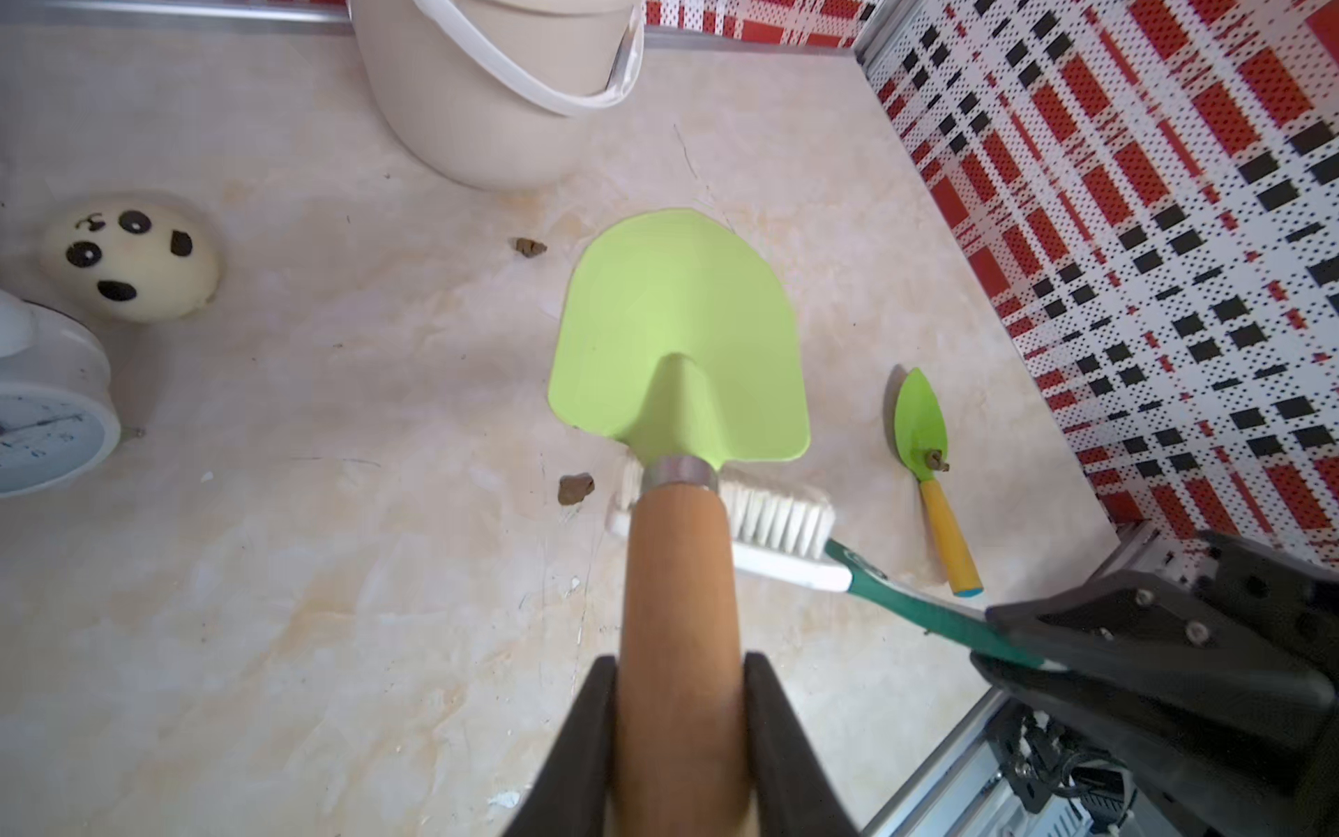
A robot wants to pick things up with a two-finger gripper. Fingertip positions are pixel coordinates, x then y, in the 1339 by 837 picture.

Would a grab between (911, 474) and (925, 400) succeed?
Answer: No

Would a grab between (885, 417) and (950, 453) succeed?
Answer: Yes

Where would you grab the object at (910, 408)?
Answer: [[885, 423], [950, 451]]

